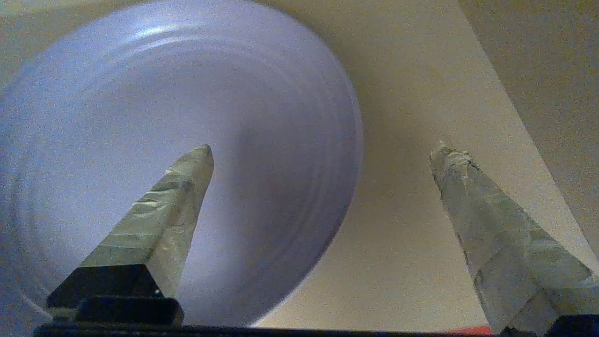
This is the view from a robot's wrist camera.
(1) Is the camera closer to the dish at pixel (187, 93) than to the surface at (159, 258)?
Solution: No
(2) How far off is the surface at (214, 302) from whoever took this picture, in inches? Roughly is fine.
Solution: ~5 in
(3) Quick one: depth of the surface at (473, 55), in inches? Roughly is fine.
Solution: ~7 in
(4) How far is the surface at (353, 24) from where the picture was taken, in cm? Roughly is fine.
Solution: ~21 cm
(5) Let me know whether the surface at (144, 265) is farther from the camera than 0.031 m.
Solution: Yes
